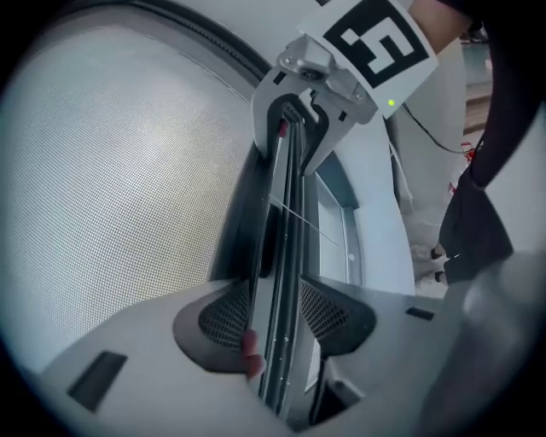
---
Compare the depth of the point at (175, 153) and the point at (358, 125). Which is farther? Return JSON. {"result": "point at (358, 125)"}
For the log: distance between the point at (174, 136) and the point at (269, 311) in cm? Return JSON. {"result_cm": 29.3}
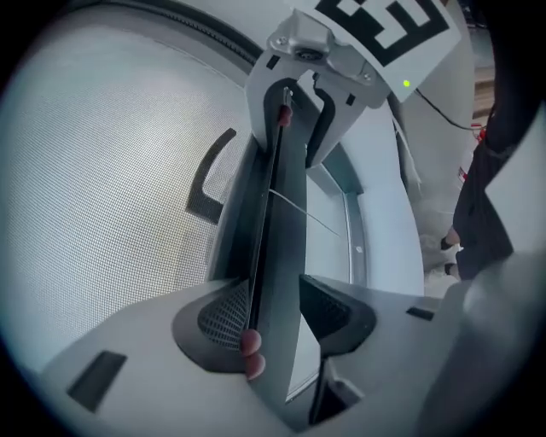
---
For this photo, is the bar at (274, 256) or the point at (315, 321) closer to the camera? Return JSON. {"result": "point at (315, 321)"}
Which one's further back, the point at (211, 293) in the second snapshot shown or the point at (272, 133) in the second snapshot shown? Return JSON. {"result": "point at (272, 133) in the second snapshot shown"}
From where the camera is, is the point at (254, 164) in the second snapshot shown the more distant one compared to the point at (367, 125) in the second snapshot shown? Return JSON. {"result": false}
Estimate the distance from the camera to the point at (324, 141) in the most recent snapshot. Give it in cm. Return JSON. {"result_cm": 12.3}
